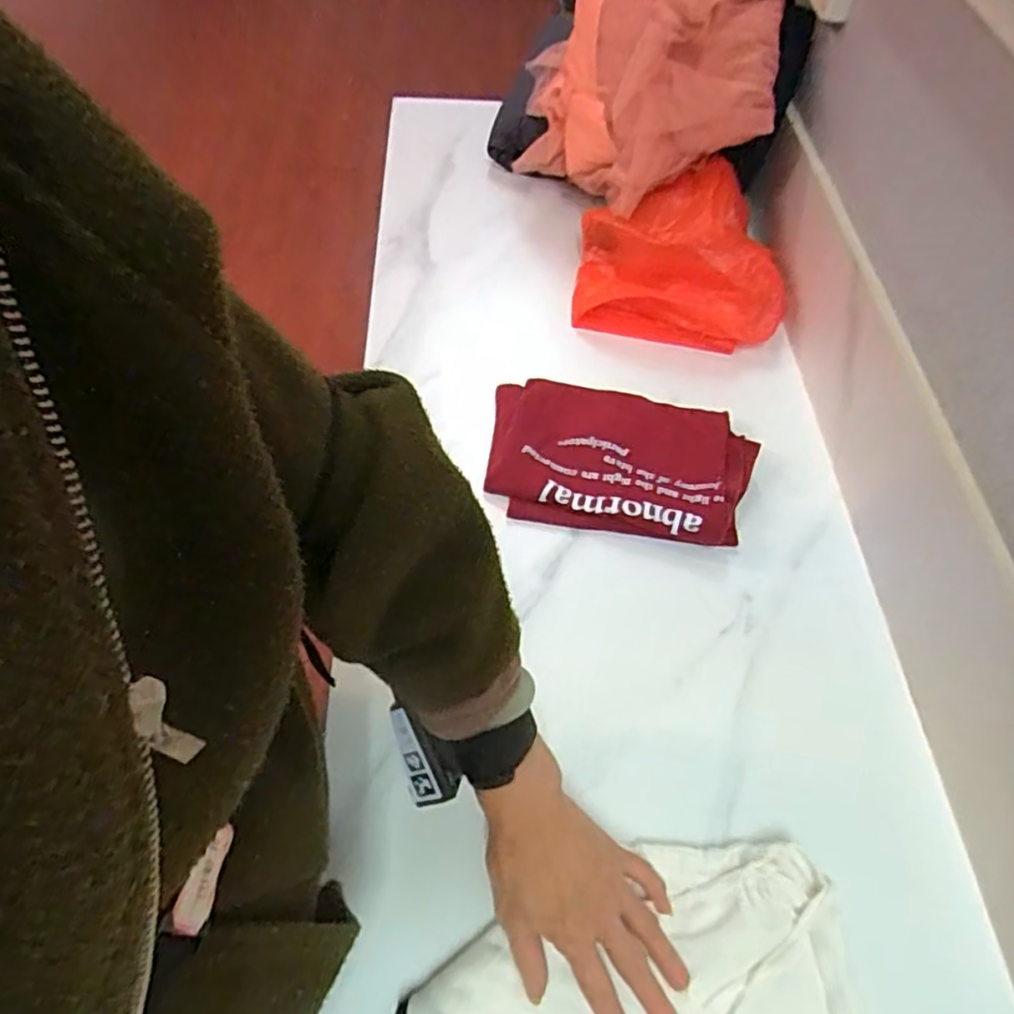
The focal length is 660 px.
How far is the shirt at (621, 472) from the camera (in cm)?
64.8
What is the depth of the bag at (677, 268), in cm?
73.6
